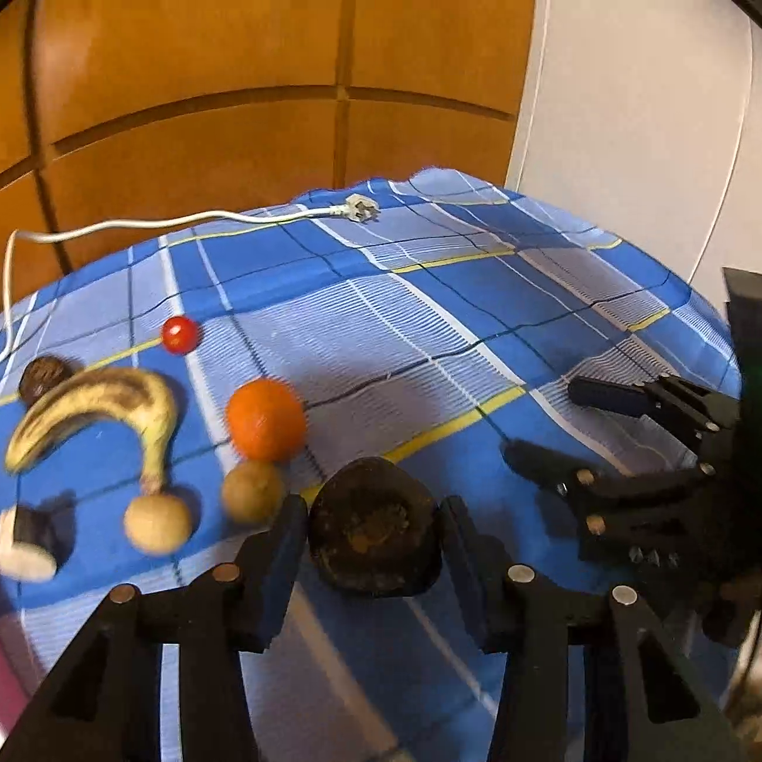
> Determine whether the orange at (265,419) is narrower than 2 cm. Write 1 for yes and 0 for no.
0
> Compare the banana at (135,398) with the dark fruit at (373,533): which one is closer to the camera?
The dark fruit is nearer the lens.
